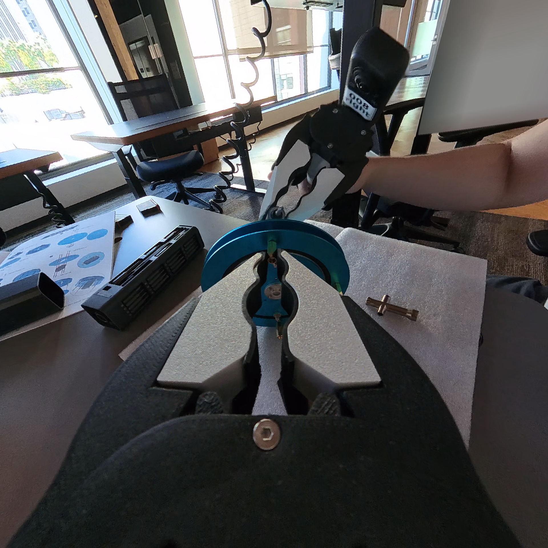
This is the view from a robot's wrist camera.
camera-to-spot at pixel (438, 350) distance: 0.193 m
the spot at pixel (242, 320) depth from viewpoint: 0.084 m
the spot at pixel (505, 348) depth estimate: 0.190 m
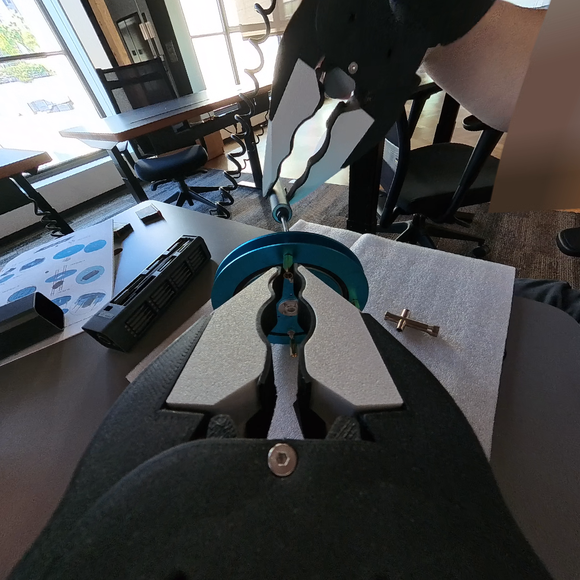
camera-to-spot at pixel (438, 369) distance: 0.197 m
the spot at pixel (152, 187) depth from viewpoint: 1.821 m
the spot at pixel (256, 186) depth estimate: 2.237 m
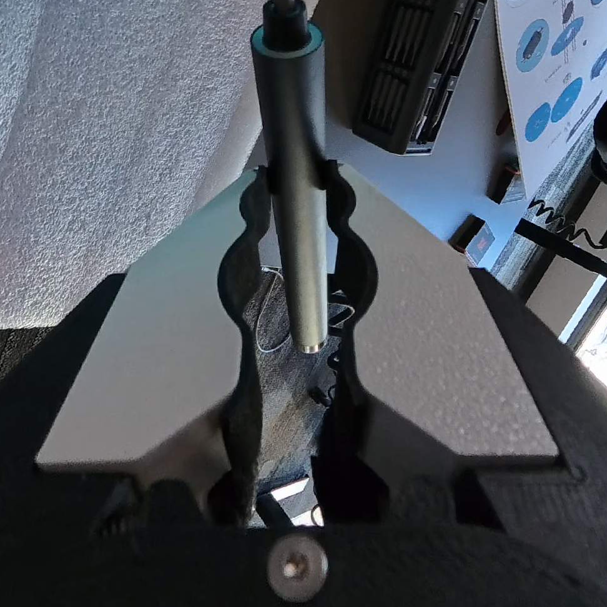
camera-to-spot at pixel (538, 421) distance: 0.072 m
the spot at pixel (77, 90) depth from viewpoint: 0.176 m
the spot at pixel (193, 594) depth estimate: 0.054 m
